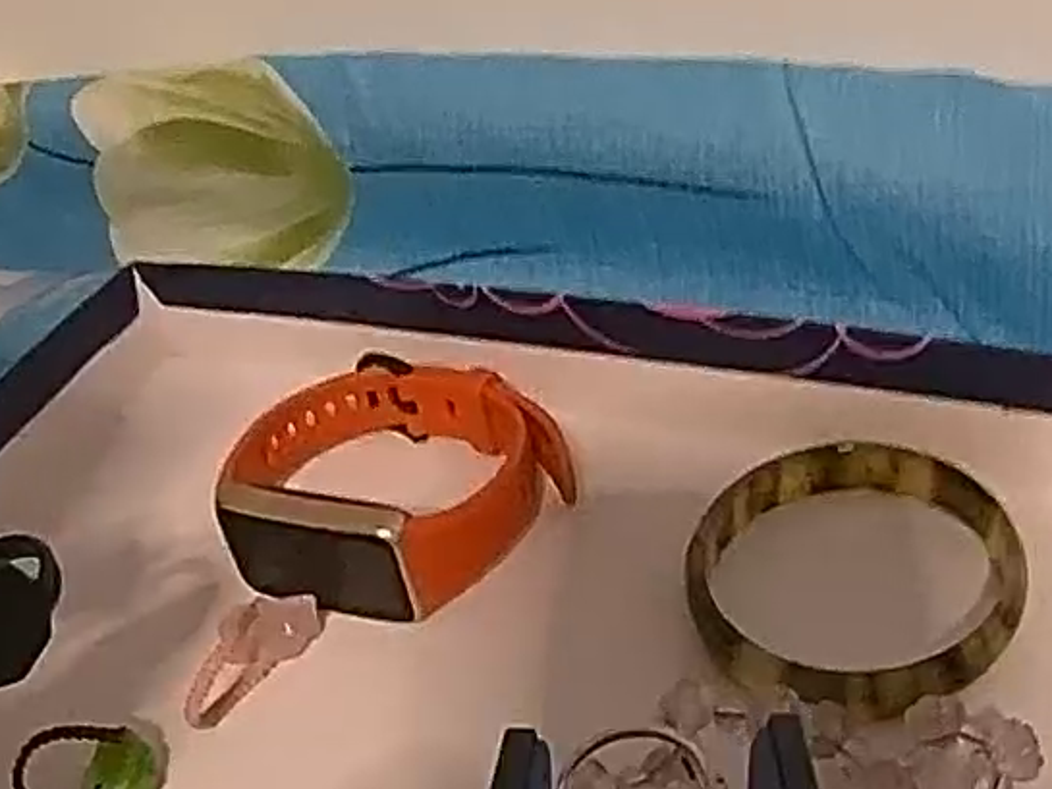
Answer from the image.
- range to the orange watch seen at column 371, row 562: 21.2 centimeters.
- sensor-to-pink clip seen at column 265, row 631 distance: 21.3 centimeters.
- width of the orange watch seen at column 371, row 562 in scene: 6.6 centimeters.
